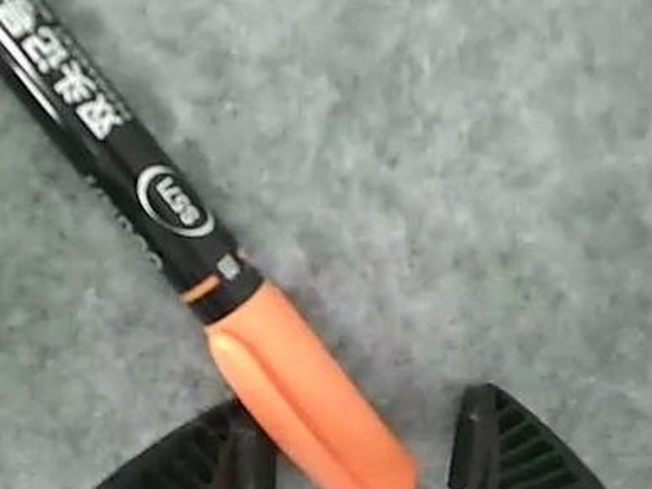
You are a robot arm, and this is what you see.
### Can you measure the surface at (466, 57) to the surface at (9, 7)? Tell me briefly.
0.061 metres

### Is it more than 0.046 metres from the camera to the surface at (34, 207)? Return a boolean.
true

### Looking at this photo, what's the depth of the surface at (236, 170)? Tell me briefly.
0.110 metres.

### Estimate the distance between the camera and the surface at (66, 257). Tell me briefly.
It's about 0.110 metres away.

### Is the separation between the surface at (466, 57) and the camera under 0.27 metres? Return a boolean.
true

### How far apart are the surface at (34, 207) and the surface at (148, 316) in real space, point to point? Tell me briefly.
About 0.022 metres apart.

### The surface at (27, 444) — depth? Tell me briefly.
Depth: 0.114 metres.

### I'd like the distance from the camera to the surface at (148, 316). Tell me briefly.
0.113 metres from the camera.

